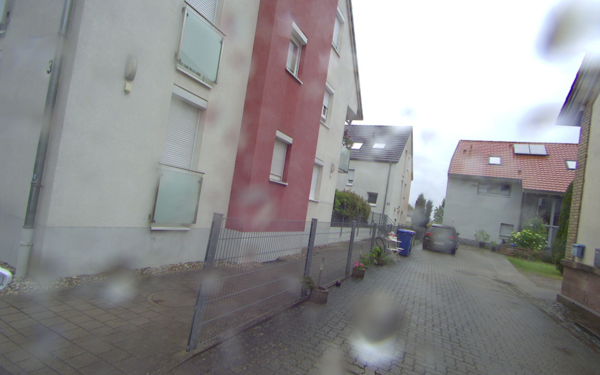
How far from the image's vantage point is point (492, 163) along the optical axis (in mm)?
31444

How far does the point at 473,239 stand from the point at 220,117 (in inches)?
1022

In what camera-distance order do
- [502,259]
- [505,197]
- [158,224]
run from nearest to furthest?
[158,224] → [502,259] → [505,197]

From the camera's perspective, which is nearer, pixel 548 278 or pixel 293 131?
pixel 293 131

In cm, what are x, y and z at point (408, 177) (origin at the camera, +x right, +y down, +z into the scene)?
(1086, -182, 3131)

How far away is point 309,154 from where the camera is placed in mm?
9701

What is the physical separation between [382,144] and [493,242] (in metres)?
11.6

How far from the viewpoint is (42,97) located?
14.6 ft

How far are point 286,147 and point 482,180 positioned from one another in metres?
23.7

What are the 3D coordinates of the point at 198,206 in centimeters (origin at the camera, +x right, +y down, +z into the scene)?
(-213, 21, 636)

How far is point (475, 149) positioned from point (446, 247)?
17.0 meters

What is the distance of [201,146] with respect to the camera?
6419 millimetres

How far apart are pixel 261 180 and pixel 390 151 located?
2099 cm

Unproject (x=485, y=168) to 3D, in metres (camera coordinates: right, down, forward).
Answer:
(15.89, -2.29, 26.58)

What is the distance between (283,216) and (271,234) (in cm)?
72

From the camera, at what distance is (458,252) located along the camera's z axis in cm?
1802

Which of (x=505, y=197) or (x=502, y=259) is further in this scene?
(x=505, y=197)

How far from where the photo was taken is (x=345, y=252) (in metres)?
7.00

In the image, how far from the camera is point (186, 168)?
6301mm

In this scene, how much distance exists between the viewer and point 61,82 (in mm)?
4260

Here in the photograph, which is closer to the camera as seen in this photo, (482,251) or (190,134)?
(190,134)

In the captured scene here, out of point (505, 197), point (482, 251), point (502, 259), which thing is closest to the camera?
point (502, 259)

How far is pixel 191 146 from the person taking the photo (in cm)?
632
